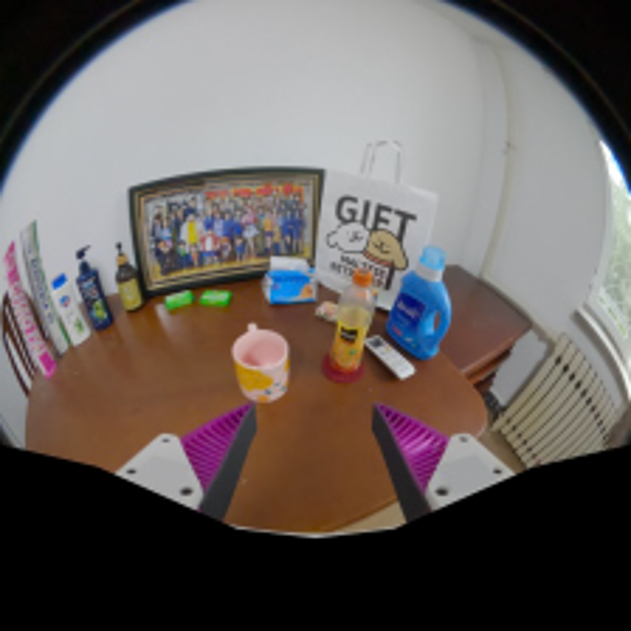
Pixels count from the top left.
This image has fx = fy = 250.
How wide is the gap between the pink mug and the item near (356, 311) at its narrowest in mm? approximately 80 mm
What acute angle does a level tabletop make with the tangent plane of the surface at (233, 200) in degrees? approximately 79°
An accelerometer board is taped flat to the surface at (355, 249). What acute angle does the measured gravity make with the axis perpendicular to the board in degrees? approximately 88°
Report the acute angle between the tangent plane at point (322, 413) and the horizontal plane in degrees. approximately 0°
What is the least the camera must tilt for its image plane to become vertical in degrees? approximately 36°
